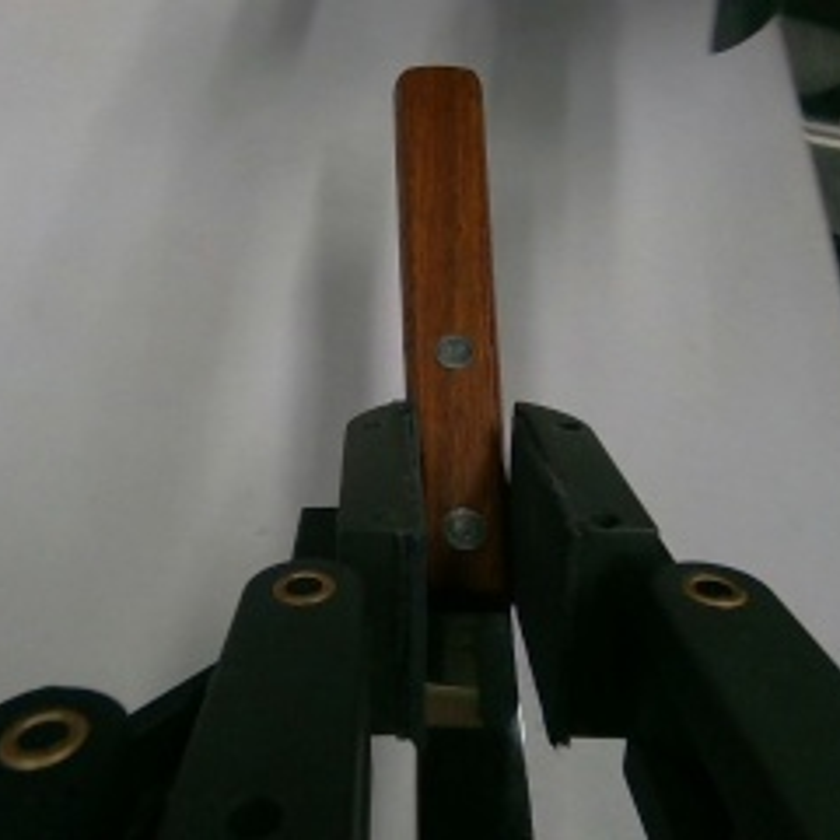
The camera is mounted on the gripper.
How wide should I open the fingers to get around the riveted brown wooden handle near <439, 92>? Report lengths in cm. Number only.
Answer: 1.2
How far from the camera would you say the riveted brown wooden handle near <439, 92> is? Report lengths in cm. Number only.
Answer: 12.1
